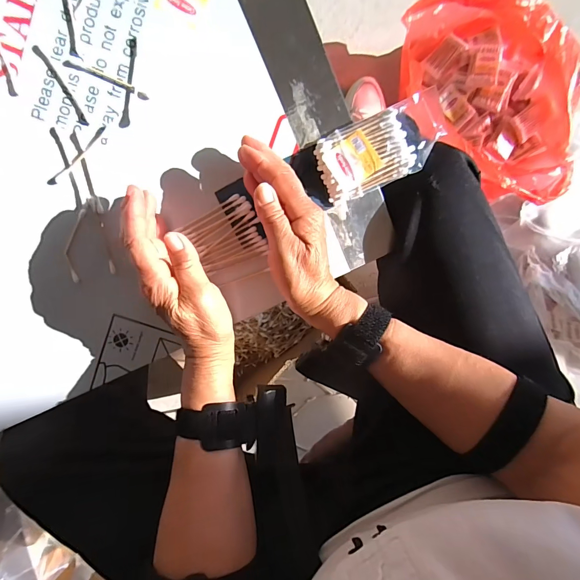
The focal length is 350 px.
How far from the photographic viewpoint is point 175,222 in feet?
1.082

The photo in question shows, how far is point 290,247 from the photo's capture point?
0.265m

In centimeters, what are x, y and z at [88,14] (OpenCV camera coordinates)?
(-17.4, -23.8, 29.9)

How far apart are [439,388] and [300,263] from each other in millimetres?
139

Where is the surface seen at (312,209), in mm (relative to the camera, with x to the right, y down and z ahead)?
(18, -63, 272)

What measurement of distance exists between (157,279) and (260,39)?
236mm

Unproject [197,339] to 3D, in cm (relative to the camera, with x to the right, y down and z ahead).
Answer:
(-7.5, 4.1, 28.2)

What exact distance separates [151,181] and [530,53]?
0.782 meters

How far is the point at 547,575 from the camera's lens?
0.477ft

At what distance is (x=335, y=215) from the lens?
1.121 feet

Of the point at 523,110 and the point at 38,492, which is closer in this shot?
the point at 38,492

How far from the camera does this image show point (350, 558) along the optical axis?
7.69 inches

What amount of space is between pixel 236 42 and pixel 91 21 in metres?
0.125

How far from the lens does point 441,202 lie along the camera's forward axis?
12.57 inches

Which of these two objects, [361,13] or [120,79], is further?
[361,13]

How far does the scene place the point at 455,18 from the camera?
0.668m

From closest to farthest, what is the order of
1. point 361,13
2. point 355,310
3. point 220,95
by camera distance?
1. point 355,310
2. point 220,95
3. point 361,13

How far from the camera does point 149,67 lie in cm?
30.8

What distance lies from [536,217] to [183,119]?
726 mm

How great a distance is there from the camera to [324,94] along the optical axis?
323 mm

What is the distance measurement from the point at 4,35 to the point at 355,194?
13.12 inches

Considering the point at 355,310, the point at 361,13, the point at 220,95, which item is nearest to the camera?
the point at 355,310
